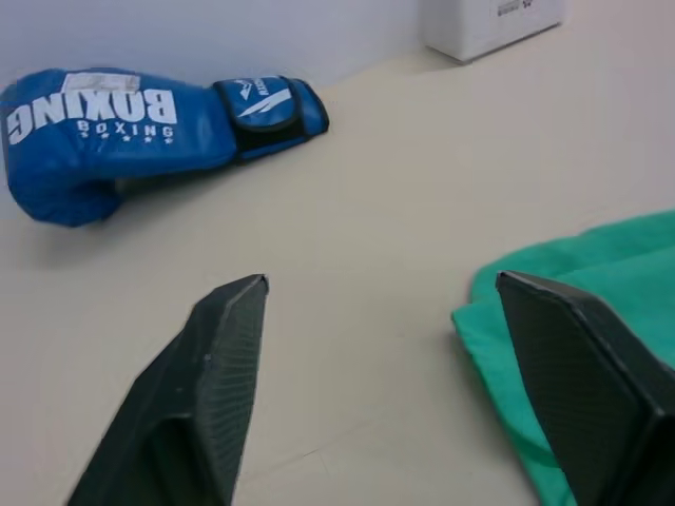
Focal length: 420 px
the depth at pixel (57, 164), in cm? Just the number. 30.1
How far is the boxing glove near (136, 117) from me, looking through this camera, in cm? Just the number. 33.7
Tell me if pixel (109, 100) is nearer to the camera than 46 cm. Yes.
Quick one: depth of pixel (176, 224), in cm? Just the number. 35.3
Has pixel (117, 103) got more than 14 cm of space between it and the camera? Yes.
